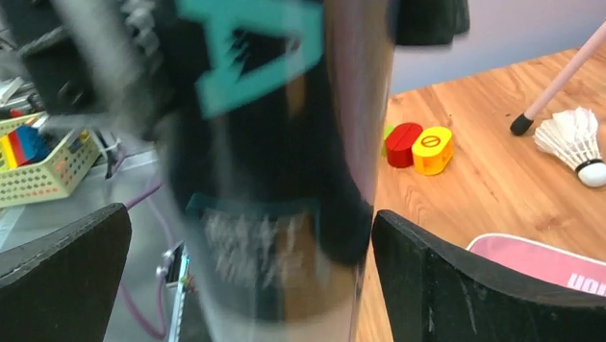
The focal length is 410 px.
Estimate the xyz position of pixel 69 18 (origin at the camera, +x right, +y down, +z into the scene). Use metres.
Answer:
(-0.041, -0.027, 0.069)

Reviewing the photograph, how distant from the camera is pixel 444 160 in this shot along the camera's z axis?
1.783 ft

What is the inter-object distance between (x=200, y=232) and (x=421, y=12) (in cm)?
7.6

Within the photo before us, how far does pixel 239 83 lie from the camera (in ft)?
0.245

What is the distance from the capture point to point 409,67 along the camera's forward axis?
2.276 feet

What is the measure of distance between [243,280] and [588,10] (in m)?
0.768

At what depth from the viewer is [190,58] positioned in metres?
0.071

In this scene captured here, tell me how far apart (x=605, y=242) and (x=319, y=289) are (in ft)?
1.383

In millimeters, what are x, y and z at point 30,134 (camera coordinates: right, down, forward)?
(-483, -65, 685)

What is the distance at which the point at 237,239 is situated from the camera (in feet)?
0.335

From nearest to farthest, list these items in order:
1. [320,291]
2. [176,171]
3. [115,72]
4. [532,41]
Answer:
[115,72] → [176,171] → [320,291] → [532,41]

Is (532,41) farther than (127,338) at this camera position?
Yes

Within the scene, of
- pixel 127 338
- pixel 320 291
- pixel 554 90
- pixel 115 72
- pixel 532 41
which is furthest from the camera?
pixel 532 41

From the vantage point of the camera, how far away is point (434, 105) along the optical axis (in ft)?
2.166

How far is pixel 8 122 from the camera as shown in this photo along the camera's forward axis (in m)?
0.784

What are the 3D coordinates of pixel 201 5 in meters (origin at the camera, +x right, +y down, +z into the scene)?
(-0.017, -0.027, 0.066)

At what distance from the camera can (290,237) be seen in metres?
0.103

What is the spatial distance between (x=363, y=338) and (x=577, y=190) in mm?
290

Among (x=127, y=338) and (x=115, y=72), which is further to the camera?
(x=127, y=338)

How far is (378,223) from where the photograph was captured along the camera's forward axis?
144mm

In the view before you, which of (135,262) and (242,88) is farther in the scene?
(135,262)

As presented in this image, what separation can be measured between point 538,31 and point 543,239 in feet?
1.295

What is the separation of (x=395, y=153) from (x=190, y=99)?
0.503 metres
